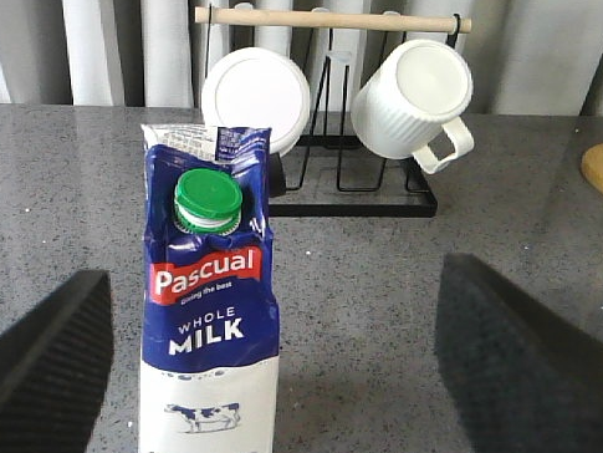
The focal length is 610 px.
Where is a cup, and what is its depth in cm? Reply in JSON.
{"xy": [415, 97], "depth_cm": 49.1}
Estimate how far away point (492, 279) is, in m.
0.097
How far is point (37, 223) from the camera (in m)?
0.532
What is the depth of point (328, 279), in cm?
50.2
